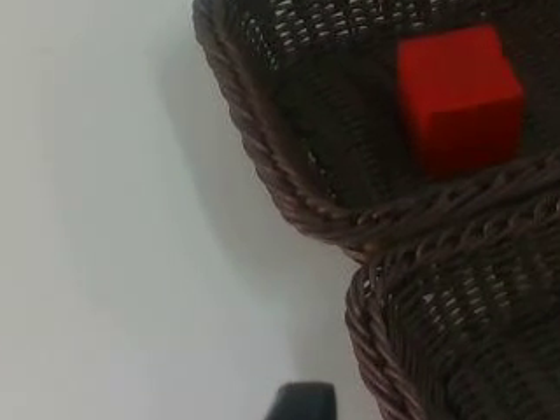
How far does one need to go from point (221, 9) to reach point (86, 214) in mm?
125

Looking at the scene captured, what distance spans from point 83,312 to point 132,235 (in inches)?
1.89

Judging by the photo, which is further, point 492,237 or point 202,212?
point 202,212

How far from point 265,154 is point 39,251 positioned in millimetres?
138

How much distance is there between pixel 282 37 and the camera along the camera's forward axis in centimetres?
58.2

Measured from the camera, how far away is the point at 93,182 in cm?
57.3

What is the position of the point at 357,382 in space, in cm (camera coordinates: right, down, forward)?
(3.5, 7.8, 49.0)

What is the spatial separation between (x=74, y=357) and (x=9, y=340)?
33mm

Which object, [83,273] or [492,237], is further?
[83,273]

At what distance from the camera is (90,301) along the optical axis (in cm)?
52.9

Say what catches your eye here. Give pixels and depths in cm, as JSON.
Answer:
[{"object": "white table", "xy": [14, 247], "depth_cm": 55.2}]

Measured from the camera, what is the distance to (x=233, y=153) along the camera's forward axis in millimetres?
579

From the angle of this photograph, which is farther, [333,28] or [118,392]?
[333,28]

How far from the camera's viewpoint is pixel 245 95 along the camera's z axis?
508mm

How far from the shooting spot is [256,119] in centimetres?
49.7

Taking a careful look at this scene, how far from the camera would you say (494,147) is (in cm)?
52.4

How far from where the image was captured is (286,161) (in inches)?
18.79

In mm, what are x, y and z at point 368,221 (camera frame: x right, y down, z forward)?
(38, 5, 457)
